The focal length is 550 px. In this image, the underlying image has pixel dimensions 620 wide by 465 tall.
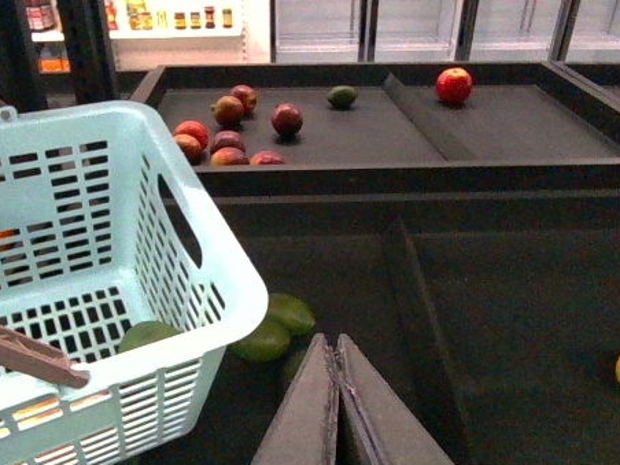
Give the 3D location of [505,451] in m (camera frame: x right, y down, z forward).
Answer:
(0.210, 0.237, 0.605)

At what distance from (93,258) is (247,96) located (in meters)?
0.93

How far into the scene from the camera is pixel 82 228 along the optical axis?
0.56 metres

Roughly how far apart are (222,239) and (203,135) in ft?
2.75

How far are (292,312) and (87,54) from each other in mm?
512

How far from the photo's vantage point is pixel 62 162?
0.49 metres

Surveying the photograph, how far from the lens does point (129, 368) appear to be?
29.3 centimetres

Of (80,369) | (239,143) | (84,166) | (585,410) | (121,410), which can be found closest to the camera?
(80,369)

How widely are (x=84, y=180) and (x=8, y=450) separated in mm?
268

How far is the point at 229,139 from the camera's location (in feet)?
3.71

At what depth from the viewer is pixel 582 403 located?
0.66 meters

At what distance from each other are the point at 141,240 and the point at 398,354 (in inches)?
14.32

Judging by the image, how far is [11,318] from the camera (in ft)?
1.76

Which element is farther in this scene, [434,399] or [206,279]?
[434,399]

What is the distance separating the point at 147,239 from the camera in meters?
0.53

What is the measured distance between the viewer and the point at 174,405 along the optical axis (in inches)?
15.96

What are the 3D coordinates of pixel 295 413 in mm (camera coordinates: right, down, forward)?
(-2, 25, 76)

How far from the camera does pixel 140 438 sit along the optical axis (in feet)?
1.39

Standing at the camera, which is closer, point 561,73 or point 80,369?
point 80,369

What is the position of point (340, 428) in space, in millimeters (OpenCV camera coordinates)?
(5, 30, 84)

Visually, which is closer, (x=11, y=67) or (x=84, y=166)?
(x=84, y=166)

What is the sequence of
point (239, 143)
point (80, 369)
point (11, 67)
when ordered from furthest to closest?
point (239, 143), point (11, 67), point (80, 369)

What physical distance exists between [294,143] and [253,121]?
0.589ft
